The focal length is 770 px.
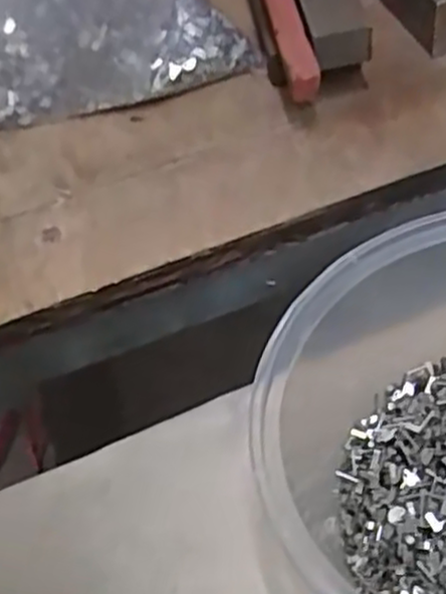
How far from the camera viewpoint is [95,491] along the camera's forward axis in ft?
0.897

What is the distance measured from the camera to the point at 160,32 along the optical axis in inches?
14.02

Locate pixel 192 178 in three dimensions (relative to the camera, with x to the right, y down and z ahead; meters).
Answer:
(-0.011, -0.046, 0.324)

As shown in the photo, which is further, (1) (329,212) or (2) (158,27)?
(2) (158,27)

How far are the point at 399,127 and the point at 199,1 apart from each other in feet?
0.346

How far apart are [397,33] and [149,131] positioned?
0.390 ft

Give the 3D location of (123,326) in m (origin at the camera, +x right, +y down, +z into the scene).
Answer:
(-0.043, 0.014, 0.343)

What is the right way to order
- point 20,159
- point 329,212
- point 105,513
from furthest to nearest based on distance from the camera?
point 20,159
point 329,212
point 105,513

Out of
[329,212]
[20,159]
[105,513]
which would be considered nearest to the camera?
[105,513]

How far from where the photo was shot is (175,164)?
329mm

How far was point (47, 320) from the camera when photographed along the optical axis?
29.5 centimetres

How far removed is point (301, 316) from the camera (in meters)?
0.211

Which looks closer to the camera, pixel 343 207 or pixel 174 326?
pixel 343 207

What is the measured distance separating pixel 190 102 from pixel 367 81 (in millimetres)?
76

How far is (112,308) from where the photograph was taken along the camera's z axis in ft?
0.988

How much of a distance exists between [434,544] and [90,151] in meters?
0.219

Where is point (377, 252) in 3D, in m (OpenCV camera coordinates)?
(0.044, -0.012, 0.221)

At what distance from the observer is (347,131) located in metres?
0.321

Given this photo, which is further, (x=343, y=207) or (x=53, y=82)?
(x=53, y=82)

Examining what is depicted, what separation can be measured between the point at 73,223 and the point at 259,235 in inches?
2.91

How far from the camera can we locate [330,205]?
303 millimetres

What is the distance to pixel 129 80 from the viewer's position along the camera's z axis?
1.157 ft

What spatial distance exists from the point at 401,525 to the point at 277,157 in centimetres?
16.6
